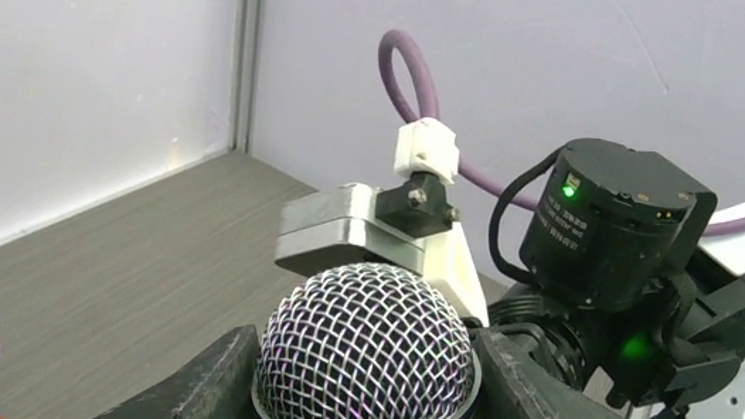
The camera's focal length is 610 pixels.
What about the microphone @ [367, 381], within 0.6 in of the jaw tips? No.
